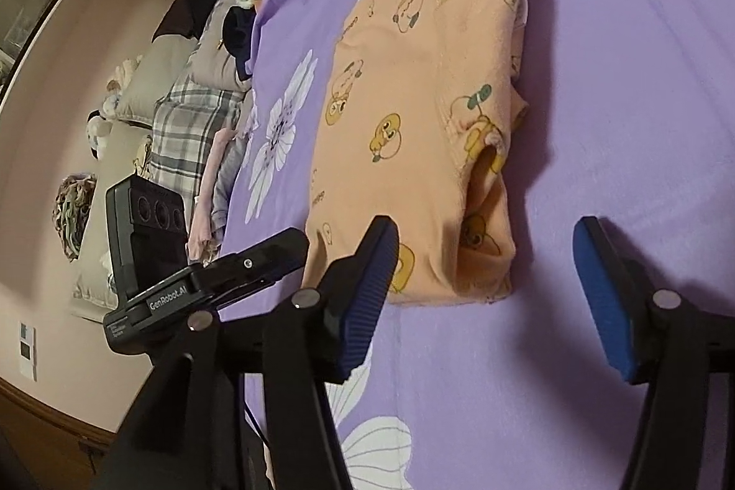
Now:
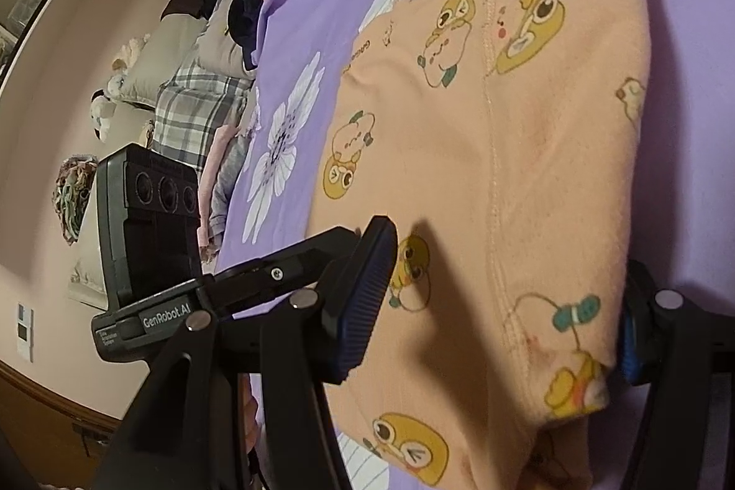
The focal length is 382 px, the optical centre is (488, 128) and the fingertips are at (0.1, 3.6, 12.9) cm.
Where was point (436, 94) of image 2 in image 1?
[406, 35]
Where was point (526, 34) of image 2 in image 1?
out of view
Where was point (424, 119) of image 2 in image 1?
[397, 50]
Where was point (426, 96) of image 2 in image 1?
[399, 37]
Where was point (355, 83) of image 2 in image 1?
[347, 47]
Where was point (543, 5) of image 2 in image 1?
out of view
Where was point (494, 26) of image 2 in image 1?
out of view
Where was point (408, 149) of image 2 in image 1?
[388, 66]
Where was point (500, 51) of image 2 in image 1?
out of view
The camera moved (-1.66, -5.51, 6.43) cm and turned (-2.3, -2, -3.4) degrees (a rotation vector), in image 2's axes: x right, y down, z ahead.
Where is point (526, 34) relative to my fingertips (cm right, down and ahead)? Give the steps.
In image 1: out of view, so can't triangulate
Depth ≈ 12.1 cm
Right of the camera = (x - centre x) * depth / focal length = (526 - 488) * 12.1 / 382 = 1.2 cm
Down from the camera = (y - centre y) * depth / focal length = (34 - 128) * 12.1 / 382 = -3.0 cm
From the fingertips = (right, down, depth) - fingertips = (1.2, -3.0, 12.1) - (0.1, 3.6, 12.9) = (1.1, -6.6, -0.8) cm
Between the fingers? no
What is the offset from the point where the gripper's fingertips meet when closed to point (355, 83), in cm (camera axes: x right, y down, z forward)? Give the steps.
In image 1: (347, 47)
Lens distortion: too large to triangulate
Depth ≈ 21.8 cm
Right of the camera ≈ -8.0 cm
Down from the camera ≈ -2.7 cm
From the fingertips = (right, down, depth) - fingertips = (-8.0, -2.7, 21.8) - (0.1, 3.6, 12.9) = (-8.1, -6.3, 8.9) cm
Between the fingers? no
